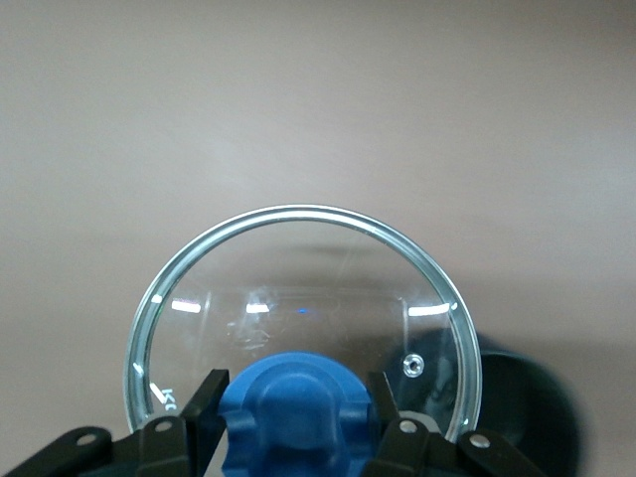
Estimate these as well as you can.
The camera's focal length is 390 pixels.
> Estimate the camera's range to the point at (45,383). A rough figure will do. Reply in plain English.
Around 14 in.
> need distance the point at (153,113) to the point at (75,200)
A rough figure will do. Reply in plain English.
Estimated: 4 in.
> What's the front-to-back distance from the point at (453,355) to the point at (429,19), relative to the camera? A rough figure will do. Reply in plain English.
That's about 6 in.
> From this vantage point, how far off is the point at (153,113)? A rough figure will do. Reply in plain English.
It's 14 in away.
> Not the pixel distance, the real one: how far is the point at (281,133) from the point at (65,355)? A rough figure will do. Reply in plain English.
About 12 in, straight-line.
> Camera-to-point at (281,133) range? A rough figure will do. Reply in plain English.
I'd say 14 in.
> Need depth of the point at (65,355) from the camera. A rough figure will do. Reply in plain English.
I'd estimate 14 in.
